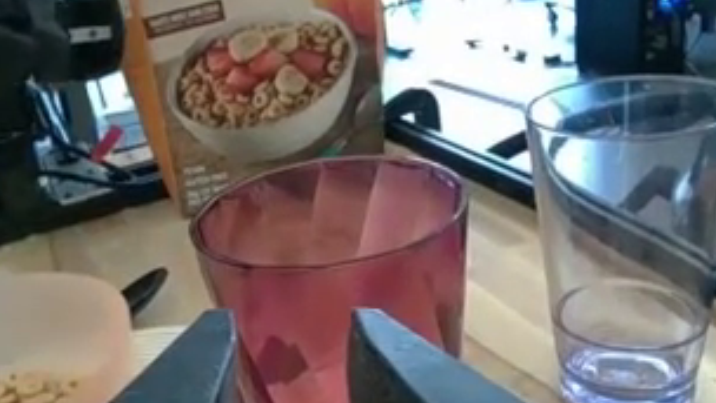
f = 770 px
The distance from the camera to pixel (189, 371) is 0.083 metres.
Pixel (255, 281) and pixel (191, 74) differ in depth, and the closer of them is pixel (255, 281).
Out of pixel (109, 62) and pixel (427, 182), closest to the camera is pixel (427, 182).
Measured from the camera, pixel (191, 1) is 0.600 metres away.
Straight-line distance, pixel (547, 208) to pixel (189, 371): 0.297 metres.
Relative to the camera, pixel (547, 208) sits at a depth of 0.362 metres.
